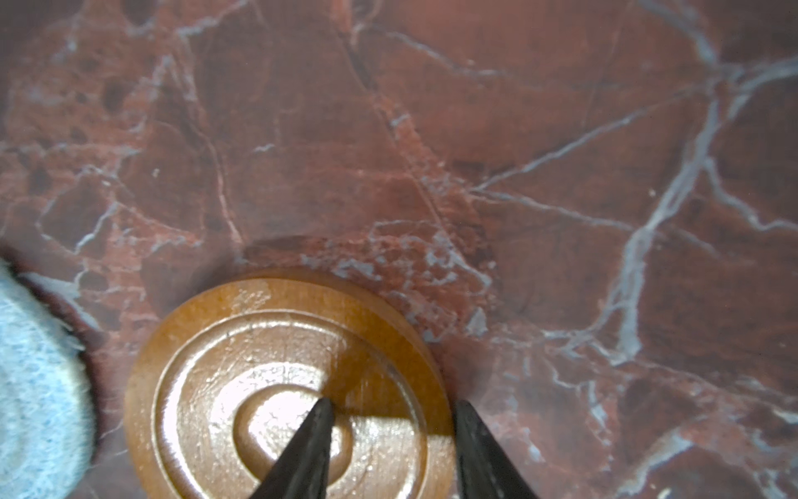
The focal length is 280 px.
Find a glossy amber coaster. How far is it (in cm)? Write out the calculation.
Pixel: (267, 344)
Edges: (127, 386), (442, 386)
Apparent size = 442 - 127 = 315 px
Actual size ~ 9.9 cm
Distance = focal length * actual size / apparent size = 280 * 9.9 / 315 = 8.8 cm
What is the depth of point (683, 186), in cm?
8.2
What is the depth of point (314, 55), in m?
0.08
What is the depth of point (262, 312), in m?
0.08
